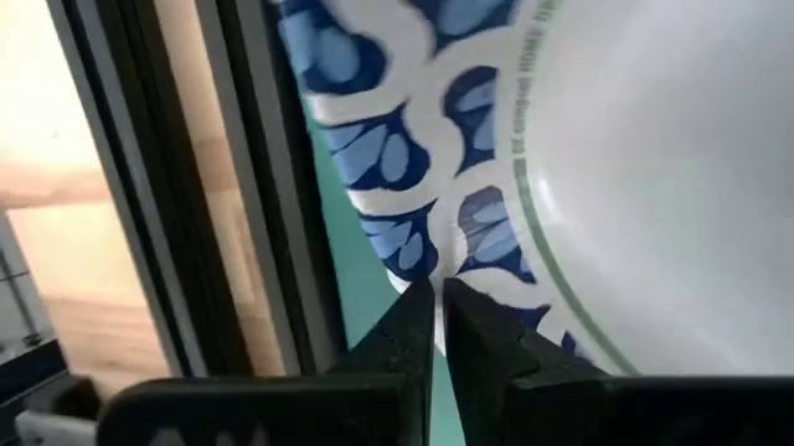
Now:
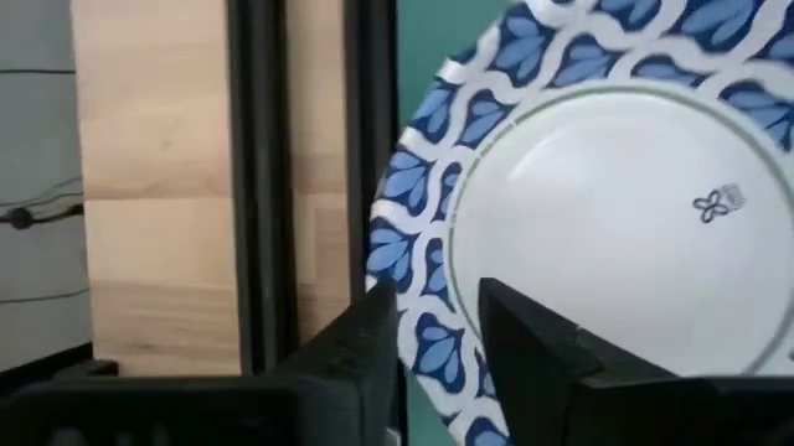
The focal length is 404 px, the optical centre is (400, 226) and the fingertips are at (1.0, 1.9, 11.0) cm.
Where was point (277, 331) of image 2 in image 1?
[203, 352]
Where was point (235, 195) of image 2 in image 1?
[114, 196]
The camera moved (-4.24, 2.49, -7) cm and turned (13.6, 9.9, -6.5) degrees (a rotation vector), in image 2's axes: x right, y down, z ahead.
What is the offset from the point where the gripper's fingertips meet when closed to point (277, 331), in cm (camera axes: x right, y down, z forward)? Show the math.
Same point in image 1: (203, 352)
Lens distortion: small
Without the rotation = (203, 352) rotated by (-13.6, -9.9, 6.5) degrees = (54, 457)
Shift in x = 54 - 277 = -223 px
Pixels from centre = 54 - 400 = -346 px
Depth = (focal length * move right - pixels from centre * move ahead) / shift = (404 * (-4.24) - (-346) * (-7)) / (-223) = (-1712.96 - 2422) / (-223) = -4134.96 / (-223) = 18.5 cm
Right of the camera = (x - centre x) * depth / focal length = (277 - 400) * 18.5 / 404 = -5.6 cm
Down from the camera = (y - centre y) * depth / focal length = (331 - 226) * 18.5 / 404 = 4.8 cm
Offset = (right, down, depth) - fingertips = (-5.6, 4.8, 18.5) - (1.0, 1.9, 11.0) = (-6.6, 2.9, 7.5) cm
If I closed now, would that point be between the fingertips? no
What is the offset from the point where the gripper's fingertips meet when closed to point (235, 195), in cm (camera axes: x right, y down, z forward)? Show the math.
Same point in image 1: (114, 196)
Lens distortion: small
Without the rotation = (114, 196) rotated by (-13.6, -9.9, 6.5) degrees = (-6, 253)
Shift in x = -6 - 235 = -241 px
Pixels from centre = -6 - 400 = -406 px
Depth = (focal length * move right - pixels from centre * move ahead) / shift = (404 * (-4.24) - (-406) * (-7)) / (-241) = (-1712.96 - 2842) / (-241) = -4554.96 / (-241) = 18.9 cm
Right of the camera = (x - centre x) * depth / focal length = (235 - 400) * 18.9 / 404 = -7.7 cm
Down from the camera = (y - centre y) * depth / focal length = (195 - 226) * 18.9 / 404 = -1.5 cm
Offset = (right, down, depth) - fingertips = (-7.7, -1.5, 18.9) - (1.0, 1.9, 11.0) = (-8.7, -3.4, 7.9) cm
If I closed now, would that point be between the fingertips? no
